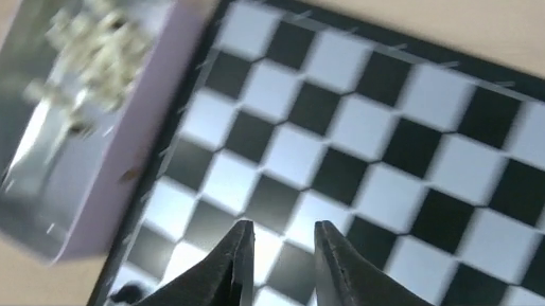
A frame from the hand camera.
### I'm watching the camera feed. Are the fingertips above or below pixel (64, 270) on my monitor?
Above.

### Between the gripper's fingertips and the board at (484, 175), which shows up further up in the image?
The board at (484, 175).

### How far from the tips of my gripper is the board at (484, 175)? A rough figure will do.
15 cm.

